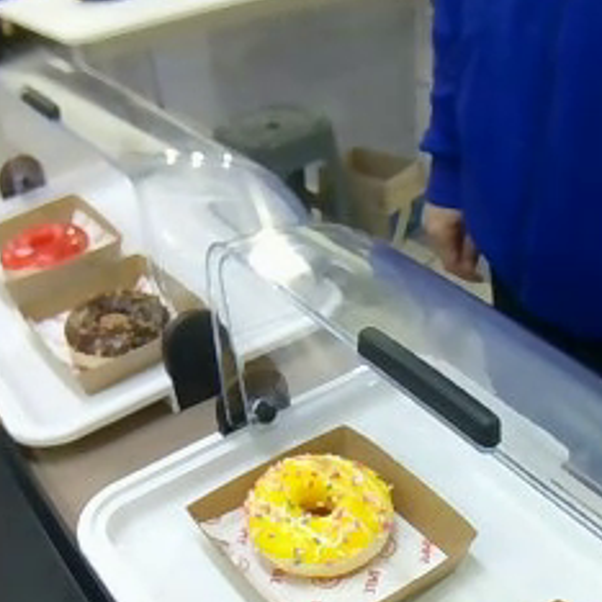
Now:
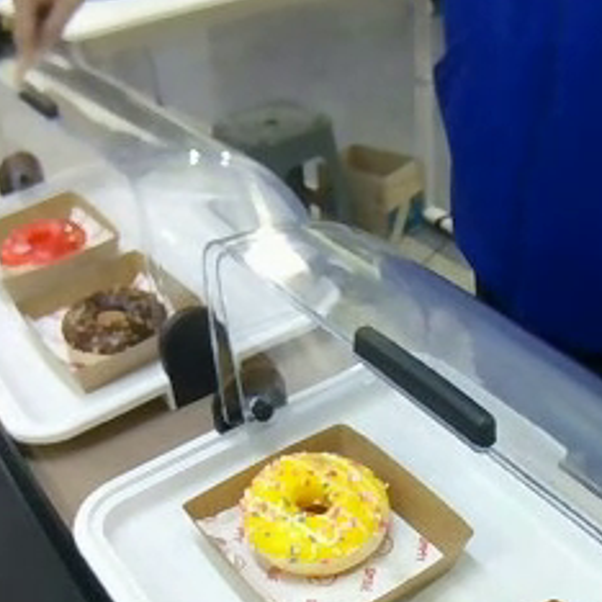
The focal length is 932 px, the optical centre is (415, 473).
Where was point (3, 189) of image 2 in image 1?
[5, 192]
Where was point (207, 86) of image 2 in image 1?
[208, 89]
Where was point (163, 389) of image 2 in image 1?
[166, 392]
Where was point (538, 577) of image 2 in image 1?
[542, 578]
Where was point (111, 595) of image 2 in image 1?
[115, 597]
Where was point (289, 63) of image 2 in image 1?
[290, 66]
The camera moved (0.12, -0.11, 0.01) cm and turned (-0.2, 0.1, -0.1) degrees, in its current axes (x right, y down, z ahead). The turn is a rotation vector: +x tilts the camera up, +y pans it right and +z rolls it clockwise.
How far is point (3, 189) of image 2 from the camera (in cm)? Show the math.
Same point in image 1: (5, 192)
Lens distortion: too large to triangulate
Depth by eye ~ 96.9 cm
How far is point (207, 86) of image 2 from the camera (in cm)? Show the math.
Same point in image 1: (208, 89)
Lens distortion: too large to triangulate
Depth by eye ~ 274.4 cm
